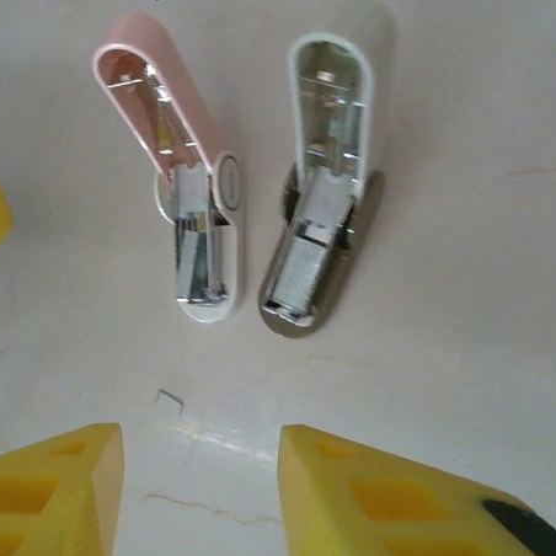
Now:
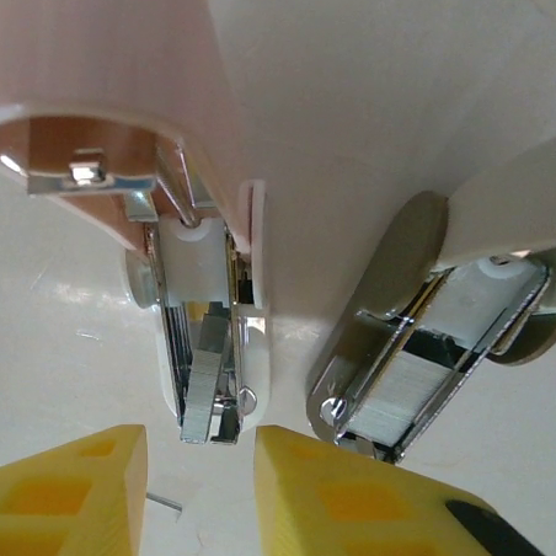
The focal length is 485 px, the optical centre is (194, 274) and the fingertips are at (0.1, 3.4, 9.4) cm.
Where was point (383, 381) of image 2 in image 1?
[289, 260]
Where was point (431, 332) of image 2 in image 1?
[311, 224]
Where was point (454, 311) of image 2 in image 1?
[321, 208]
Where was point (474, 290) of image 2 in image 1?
[327, 193]
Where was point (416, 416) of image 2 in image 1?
[313, 286]
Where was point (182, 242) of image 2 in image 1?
[187, 175]
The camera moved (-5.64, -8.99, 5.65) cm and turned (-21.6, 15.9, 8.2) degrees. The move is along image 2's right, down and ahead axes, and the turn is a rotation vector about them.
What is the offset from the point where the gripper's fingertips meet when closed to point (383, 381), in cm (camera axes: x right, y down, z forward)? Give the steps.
Match in image 1: (289, 260)
Lens distortion: small
With the camera's turn undone = (289, 260) rotated by (21.6, -15.9, -8.2) degrees = (137, 62)
Disparity in y = 62 − 381 = -319 px
Pixels from centre = 62 − 274 = -212 px
Depth = (focal length × move down − pixels from centre × move ahead) / disparity = (485 × (-8.99) − (-212) × 5.65) / (-319) = (-4360.15 − (-1197.8)) / (-319) = -3162.35 / (-319) = 9.9 cm
Right of the camera = (x − centre x) × depth / focal length = (383 − 194) × 9.9 / 485 = 3.9 cm
Down from the camera = (y − centre y) × depth / focal length = (381 − 274) × 9.9 / 485 = 2.2 cm
Offset = (right, down, depth) − fingertips = (3.9, 2.2, 9.9) − (0.1, 3.4, 9.4) = (3.8, -1.2, 0.5) cm
Between the fingers? maybe
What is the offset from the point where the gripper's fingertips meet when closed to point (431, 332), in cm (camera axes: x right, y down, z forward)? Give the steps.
Match in image 1: (311, 224)
Lens distortion: small
With the camera's turn undone = (311, 224) rotated by (21.6, -15.9, -8.2) degrees = (156, 17)
Disparity in y = 17 − 332 = -315 px
Pixels from centre = 17 − 274 = -257 px
Depth = (focal length × move down − pixels from centre × move ahead) / disparity = (485 × (-8.99) − (-257) × 5.65) / (-315) = (-4360.15 − (-1452.05)) / (-315) = -2908.1 / (-315) = 9.2 cm
Right of the camera = (x − centre x) × depth / focal length = (431 − 194) × 9.2 / 485 = 4.5 cm
Down from the camera = (y − centre y) × depth / focal length = (332 − 274) × 9.2 / 485 = 1.1 cm
Offset = (right, down, depth) − fingertips = (4.5, 1.1, 9.2) − (0.1, 3.4, 9.4) = (4.4, -2.3, -0.2) cm
Between the fingers? no
